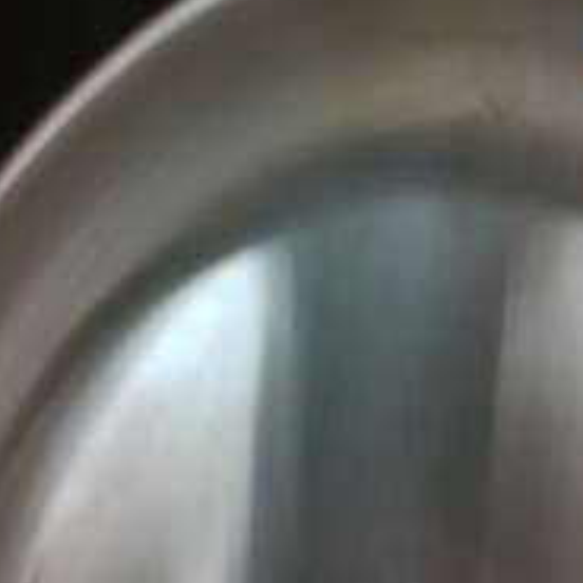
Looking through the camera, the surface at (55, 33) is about 10.7 centimeters away.
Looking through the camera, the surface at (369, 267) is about 10.9 centimeters away.
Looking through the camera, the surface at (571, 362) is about 10.7 centimeters away.
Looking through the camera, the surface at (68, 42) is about 10.7 centimeters away.
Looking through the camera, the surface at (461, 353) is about 10.8 centimeters away.
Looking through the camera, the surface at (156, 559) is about 10.6 centimeters away.
